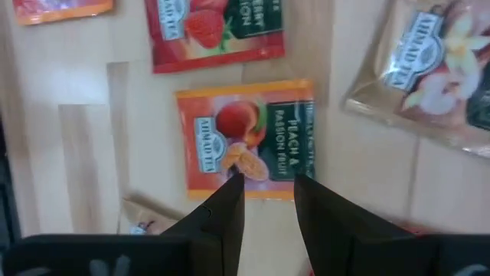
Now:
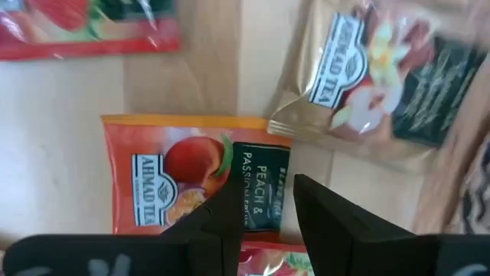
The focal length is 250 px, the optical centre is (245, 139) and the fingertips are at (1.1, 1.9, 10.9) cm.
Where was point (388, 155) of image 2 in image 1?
[464, 139]
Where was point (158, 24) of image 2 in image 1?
[269, 38]
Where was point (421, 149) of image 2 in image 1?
out of view
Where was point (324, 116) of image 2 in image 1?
[397, 97]
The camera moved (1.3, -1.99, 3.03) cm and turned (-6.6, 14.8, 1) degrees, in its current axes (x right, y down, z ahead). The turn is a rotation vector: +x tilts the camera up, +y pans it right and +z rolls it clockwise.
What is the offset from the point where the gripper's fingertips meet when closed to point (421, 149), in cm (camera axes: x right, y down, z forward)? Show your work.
In image 1: out of view, so can't triangulate
Depth by eye ≈ 10.7 cm
Right of the camera = (x − centre x) × depth ÷ focal length = (421 − 245) × 10.7 ÷ 250 = 7.5 cm
Down from the camera = (y − centre y) × depth ÷ focal length = (149 − 139) × 10.7 ÷ 250 = 0.4 cm
From the fingertips = (right, down, depth) − fingertips = (7.5, 0.4, 10.7) − (1.1, 1.9, 10.9) = (6.4, -1.5, -0.2) cm
If I closed now, would that point be between the fingertips? no
